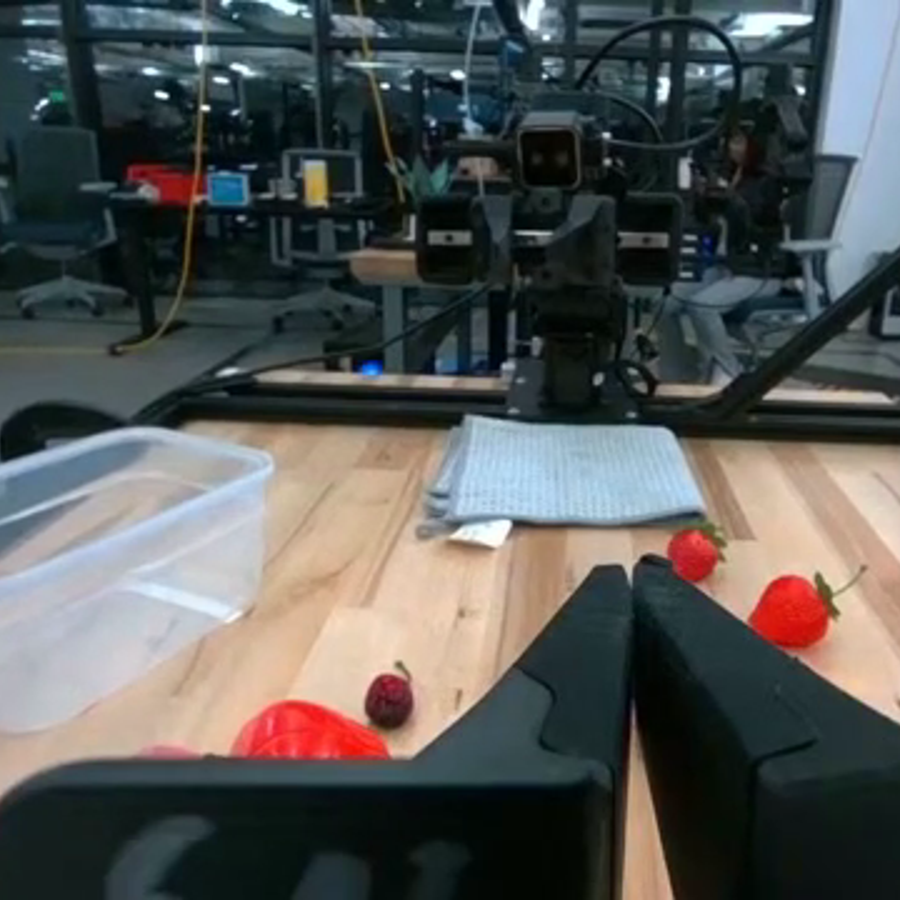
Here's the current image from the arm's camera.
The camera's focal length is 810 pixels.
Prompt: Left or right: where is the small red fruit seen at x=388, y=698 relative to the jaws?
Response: left

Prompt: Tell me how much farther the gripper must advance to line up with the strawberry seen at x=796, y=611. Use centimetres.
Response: 28.3 cm

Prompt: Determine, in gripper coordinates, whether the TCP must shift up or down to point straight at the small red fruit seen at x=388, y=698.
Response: down

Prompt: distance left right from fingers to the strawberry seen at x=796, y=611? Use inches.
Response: 4.7 in to the right

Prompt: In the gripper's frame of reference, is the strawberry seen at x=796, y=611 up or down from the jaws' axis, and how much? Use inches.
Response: 6.6 in down

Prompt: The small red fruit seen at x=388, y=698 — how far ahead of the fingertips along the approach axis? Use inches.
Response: 8.5 in

